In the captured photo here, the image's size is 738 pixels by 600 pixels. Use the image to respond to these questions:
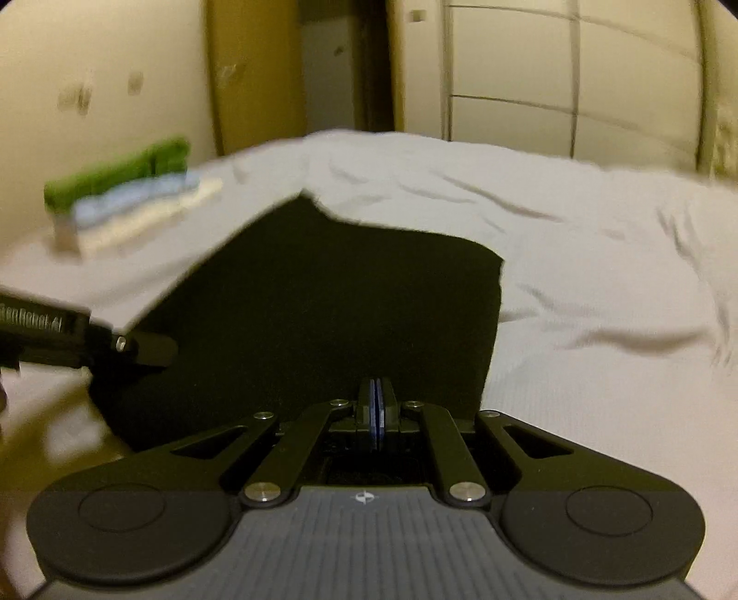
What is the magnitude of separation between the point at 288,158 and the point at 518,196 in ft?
1.64

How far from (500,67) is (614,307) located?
200.2cm

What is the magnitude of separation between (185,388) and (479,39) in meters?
2.26

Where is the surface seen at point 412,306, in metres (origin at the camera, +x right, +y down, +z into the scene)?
(0.026, -0.005, 0.203)

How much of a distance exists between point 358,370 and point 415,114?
2194 millimetres

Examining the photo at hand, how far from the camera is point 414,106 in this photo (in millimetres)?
1878

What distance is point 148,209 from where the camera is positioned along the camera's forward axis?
484 mm

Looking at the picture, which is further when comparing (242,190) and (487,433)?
(242,190)

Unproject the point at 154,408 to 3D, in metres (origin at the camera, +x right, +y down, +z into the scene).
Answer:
(-0.120, 0.052, 0.159)

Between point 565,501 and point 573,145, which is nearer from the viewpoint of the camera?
point 565,501

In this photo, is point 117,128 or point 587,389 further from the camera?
point 117,128

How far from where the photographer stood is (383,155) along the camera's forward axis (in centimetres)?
73.5

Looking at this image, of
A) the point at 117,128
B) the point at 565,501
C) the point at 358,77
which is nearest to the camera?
the point at 565,501

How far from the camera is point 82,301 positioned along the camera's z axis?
271 mm

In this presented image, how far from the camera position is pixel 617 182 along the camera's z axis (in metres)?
0.70

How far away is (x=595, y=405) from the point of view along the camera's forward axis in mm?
180

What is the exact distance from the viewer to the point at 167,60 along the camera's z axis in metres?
1.17

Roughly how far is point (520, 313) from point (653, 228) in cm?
44.6

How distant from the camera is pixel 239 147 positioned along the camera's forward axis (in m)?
1.75

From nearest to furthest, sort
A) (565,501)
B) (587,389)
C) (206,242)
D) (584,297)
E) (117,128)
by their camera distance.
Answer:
1. (565,501)
2. (587,389)
3. (584,297)
4. (206,242)
5. (117,128)

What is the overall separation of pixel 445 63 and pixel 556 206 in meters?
1.78

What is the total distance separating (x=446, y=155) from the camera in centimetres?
78.8

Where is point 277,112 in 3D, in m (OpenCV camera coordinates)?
(-0.607, -1.334, 1.925)
